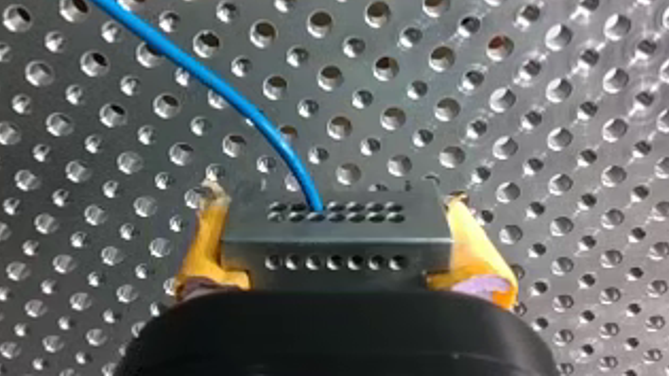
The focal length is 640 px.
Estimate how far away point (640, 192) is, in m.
0.255
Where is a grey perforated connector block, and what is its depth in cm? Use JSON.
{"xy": [364, 245], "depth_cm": 12.0}
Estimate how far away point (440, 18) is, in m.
0.219
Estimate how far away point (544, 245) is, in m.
0.262
